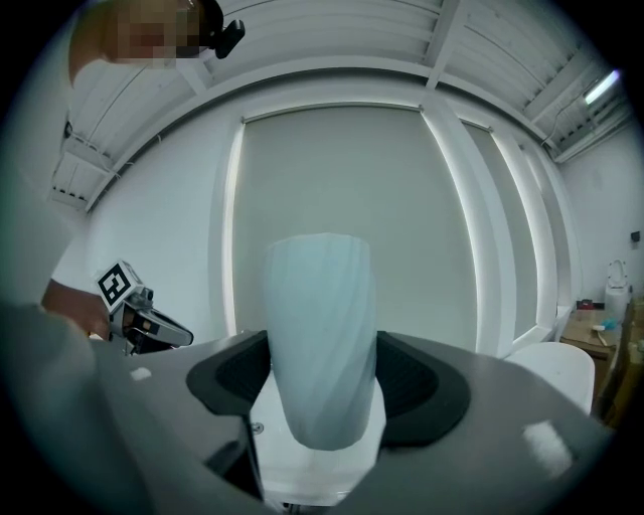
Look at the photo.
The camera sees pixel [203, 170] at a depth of 0.69 m.
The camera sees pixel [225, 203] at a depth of 0.80 m.
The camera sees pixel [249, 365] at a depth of 0.06 m.
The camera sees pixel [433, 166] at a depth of 0.83 m.
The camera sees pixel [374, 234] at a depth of 0.79 m.
